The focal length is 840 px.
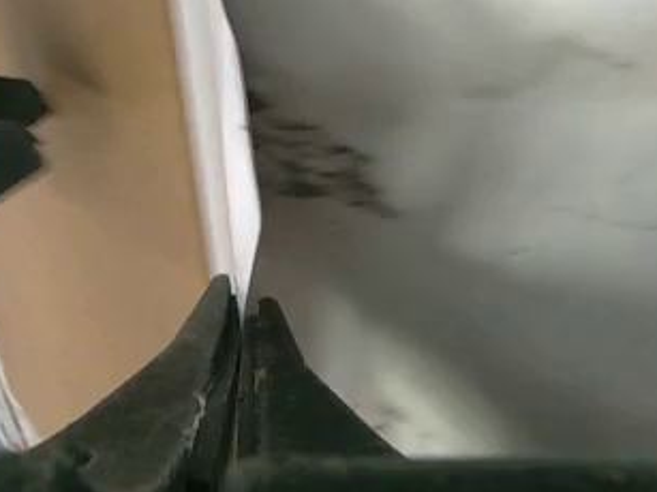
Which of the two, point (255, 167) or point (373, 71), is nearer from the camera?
point (373, 71)

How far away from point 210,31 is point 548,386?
91 mm

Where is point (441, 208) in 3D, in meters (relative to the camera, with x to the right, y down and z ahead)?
(0.017, -0.006, 0.128)

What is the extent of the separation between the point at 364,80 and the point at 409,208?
0.84 inches

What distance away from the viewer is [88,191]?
25.8 cm

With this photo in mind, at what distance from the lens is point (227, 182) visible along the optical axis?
0.583 feet

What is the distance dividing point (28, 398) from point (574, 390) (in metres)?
0.434

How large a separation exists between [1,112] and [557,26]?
0.188 meters

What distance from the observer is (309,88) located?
14.3cm

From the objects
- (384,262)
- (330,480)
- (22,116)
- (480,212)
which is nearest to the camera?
(330,480)

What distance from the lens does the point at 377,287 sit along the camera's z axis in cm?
15.0

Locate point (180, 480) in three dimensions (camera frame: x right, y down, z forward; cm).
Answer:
(-1.2, 1.9, 7.0)

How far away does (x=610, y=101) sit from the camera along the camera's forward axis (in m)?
0.097

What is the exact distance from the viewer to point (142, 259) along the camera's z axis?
24.0 centimetres

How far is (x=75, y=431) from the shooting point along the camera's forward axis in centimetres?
8.7

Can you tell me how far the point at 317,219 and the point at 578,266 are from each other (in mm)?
58

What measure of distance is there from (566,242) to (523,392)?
0.096ft

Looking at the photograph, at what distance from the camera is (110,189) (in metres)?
0.240

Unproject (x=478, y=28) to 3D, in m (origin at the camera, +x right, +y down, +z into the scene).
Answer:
(0.019, -0.028, 0.108)

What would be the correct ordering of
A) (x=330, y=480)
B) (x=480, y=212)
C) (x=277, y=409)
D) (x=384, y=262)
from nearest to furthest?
(x=330, y=480) < (x=277, y=409) < (x=480, y=212) < (x=384, y=262)

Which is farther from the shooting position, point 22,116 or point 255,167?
point 22,116

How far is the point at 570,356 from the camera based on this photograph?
118 mm

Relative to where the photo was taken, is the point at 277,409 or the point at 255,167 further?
the point at 255,167
